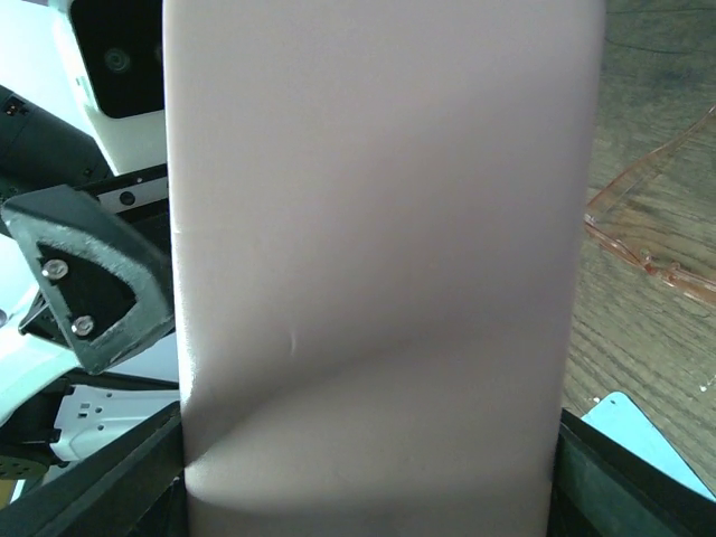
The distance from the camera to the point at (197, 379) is eighty-one millimetres.
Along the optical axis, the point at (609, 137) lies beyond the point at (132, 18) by two hundred ten millimetres.
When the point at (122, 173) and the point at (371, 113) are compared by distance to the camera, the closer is the point at (371, 113).
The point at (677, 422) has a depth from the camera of two hundred sixty-seven millimetres.
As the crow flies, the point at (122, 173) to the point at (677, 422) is three hundred thirty-seven millimetres.
